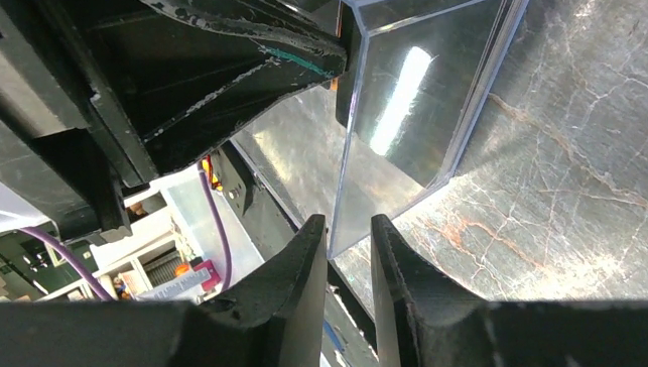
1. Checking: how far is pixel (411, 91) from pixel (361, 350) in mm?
273
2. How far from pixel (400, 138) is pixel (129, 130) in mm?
78
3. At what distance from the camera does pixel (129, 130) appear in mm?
115
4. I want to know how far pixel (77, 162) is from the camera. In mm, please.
116
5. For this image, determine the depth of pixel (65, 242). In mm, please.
119
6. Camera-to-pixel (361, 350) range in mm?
347
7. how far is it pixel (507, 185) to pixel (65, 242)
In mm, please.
139
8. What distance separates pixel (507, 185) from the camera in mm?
152
